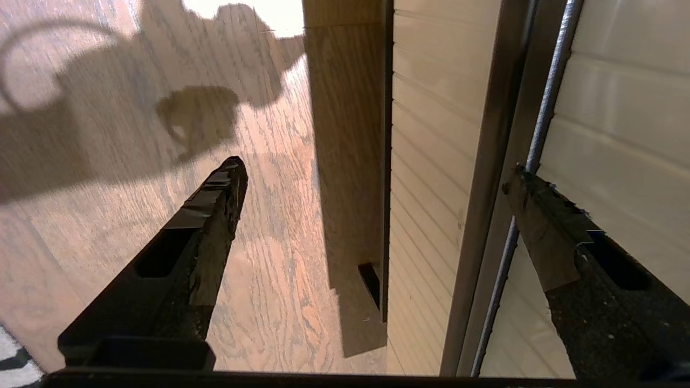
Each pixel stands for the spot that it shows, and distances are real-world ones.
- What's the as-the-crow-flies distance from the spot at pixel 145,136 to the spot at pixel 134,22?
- approx. 10.6cm
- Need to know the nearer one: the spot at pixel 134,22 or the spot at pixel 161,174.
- the spot at pixel 134,22
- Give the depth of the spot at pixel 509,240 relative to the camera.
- approx. 15.4cm
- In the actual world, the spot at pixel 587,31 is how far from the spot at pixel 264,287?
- approx. 47.7cm
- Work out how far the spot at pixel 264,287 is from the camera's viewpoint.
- approx. 50.2cm
